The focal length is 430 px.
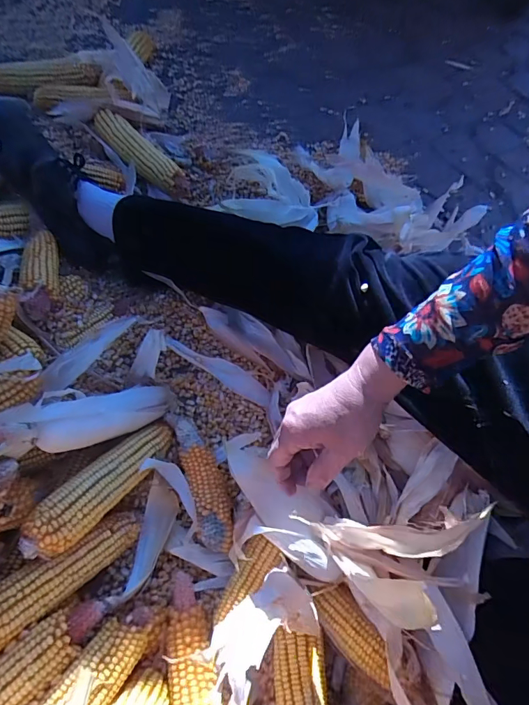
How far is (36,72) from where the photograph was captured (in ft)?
2.920

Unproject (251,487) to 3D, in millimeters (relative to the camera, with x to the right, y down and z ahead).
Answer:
(-16, 160, 505)

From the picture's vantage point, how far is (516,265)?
30.2cm

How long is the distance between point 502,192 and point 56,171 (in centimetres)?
87.0

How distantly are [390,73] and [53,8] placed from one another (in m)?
0.912

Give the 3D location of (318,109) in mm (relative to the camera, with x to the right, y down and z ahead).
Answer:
(123, -558, 978)

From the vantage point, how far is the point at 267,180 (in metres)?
0.715

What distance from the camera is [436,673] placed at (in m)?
0.403

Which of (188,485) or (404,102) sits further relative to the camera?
(404,102)

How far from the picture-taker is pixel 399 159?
934 millimetres

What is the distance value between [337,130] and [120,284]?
1.971ft

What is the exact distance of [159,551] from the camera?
0.516 m

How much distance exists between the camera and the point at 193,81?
1.014 m

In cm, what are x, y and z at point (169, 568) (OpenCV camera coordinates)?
(-11.7, 26.5, 52.2)

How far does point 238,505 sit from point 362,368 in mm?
289

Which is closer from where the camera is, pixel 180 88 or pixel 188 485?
pixel 188 485

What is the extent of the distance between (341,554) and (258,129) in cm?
85.2

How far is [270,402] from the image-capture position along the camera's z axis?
0.592 metres

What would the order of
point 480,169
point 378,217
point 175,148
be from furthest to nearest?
point 480,169 > point 175,148 > point 378,217

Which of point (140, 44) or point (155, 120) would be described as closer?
point (155, 120)

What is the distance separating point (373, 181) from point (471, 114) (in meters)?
0.458

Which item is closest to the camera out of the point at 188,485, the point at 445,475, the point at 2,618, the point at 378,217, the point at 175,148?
the point at 2,618

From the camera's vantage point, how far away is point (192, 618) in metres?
0.465
